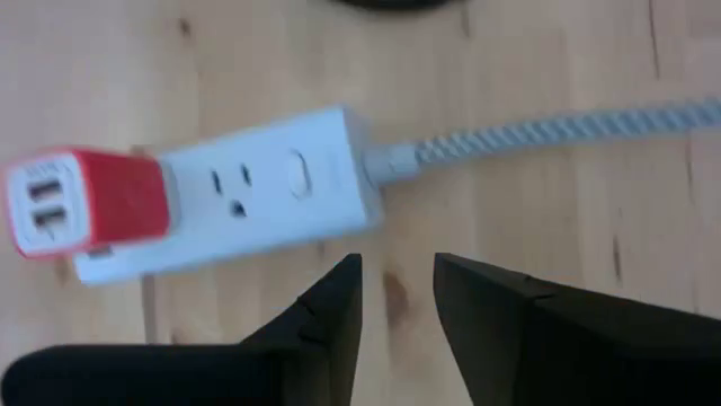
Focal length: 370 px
Question: If the red-and-white block USB charger at x=86, y=203 switched sides relative to the gripper, would it end up on the camera's right? Return JSON.
Answer: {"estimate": "yes"}

Question: For an observer opposite the camera and looking at it, does the white plastic power strip at x=265, y=185 appear to the right of the red-and-white block USB charger at x=86, y=203? Return JSON.
Answer: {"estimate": "no"}

